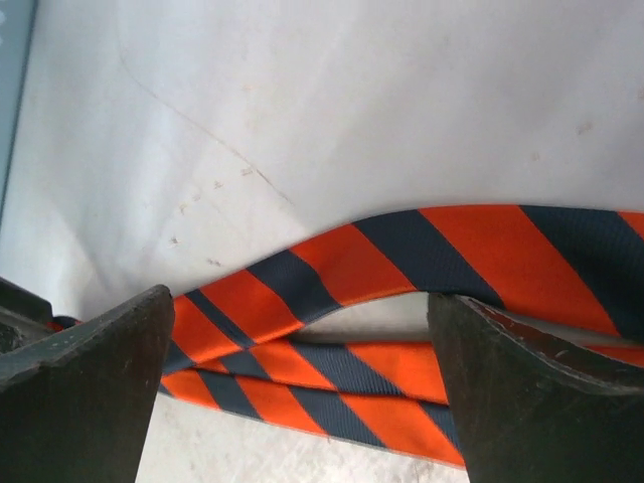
Find the depth of the spot at pixel <350, 386>. -> Its depth is about 16.8 cm.
How far away does the spot at pixel <314, 224> sit from the point where this was shot? -> Roughly 17.9 cm from the viewpoint.
So is the spot at pixel <54, 405> further from the camera than 5.4 cm, would you say? -> yes
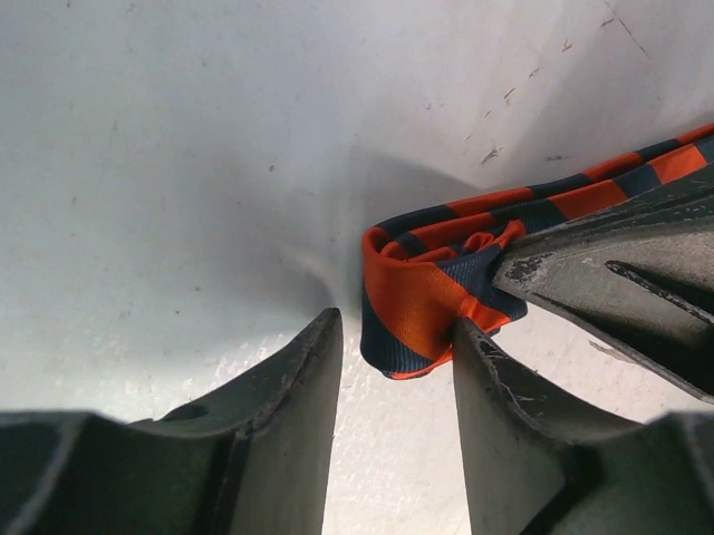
Find the depth of the spot at pixel <60, 162>. -> Its depth is about 10.7 cm.
How far away does the spot at pixel <405, 404> sit from the point where this was shot? -> Roughly 18.9 cm from the viewpoint.
So is the spot at pixel <358, 83> further from the camera than 7 cm, would you say? -> yes
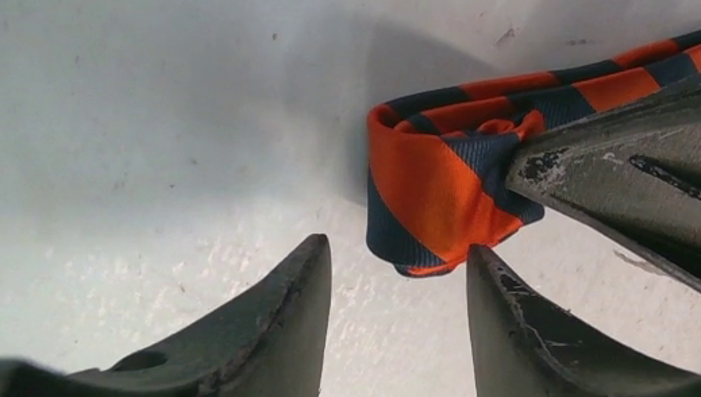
Find the depth of the spot at pixel <316, 114>. -> Its depth is about 16.0 cm.
How far away does the spot at pixel <56, 64> sit from the point where this was shot? -> Roughly 12.9 cm from the viewpoint.
So is the spot at pixel <184, 245> further from the camera than 9 cm, would you say? -> yes
